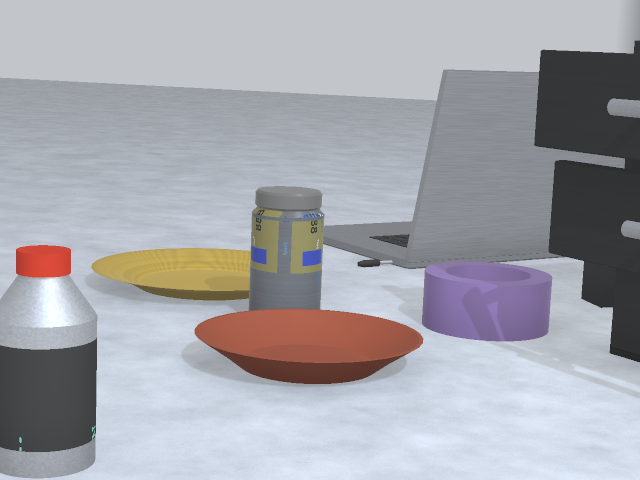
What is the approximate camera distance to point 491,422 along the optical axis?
0.823 metres

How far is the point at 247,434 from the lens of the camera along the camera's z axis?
2.550 feet

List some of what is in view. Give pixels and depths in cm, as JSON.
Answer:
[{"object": "bottle", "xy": [46, 369], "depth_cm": 67.7}]

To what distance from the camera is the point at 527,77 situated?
1349 mm

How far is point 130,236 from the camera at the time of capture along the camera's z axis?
1.509m

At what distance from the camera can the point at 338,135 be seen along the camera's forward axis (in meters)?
3.246

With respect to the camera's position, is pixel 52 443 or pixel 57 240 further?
pixel 57 240

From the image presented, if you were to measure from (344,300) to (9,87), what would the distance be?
162.51 inches

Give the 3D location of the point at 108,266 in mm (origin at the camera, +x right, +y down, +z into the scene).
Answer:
(-208, 26, 1231)

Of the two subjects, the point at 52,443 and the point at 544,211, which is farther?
the point at 544,211

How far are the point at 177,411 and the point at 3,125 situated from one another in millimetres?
2429

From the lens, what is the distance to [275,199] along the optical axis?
1.053 m

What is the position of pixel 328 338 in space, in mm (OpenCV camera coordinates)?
(7, 79, 1001)

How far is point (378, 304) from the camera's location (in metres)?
1.178

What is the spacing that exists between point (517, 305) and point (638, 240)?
19.0cm

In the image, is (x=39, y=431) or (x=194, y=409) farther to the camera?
(x=194, y=409)

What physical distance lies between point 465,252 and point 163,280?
36.3 centimetres

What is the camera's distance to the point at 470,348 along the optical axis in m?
1.022
